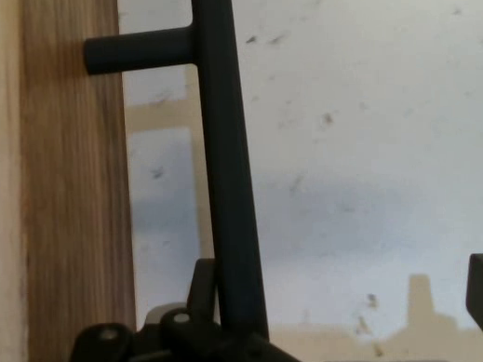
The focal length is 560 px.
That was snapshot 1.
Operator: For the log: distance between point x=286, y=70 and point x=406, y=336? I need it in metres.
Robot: 0.132 meters
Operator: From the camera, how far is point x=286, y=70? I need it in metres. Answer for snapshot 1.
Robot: 0.273 meters
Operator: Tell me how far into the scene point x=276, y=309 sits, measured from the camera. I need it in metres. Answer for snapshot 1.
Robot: 0.246 meters
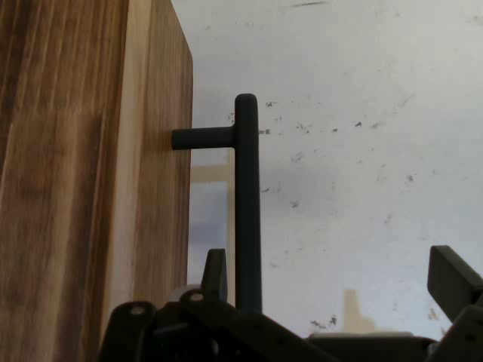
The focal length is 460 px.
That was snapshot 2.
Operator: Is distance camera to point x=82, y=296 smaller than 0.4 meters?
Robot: yes
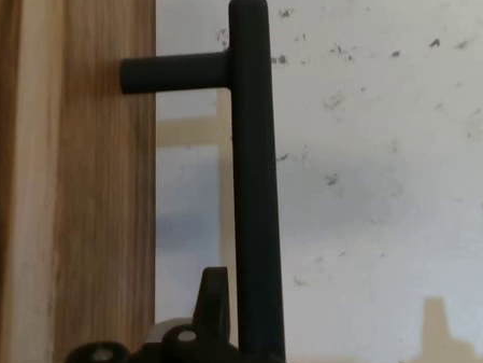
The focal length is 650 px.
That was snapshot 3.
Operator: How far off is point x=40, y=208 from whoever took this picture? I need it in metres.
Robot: 0.173 meters
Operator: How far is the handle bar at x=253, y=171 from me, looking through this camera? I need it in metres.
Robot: 0.218 meters
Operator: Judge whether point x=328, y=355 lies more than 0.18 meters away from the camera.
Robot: yes
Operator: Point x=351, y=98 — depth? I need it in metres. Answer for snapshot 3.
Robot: 0.299 meters
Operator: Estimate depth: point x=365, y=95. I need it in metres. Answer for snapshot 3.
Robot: 0.299 meters
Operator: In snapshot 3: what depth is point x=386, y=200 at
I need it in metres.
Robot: 0.284 meters
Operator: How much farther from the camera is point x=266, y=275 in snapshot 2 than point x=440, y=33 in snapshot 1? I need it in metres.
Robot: 0.054 meters
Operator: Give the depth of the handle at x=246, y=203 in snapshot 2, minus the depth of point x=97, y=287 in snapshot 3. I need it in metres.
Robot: 0.062 meters
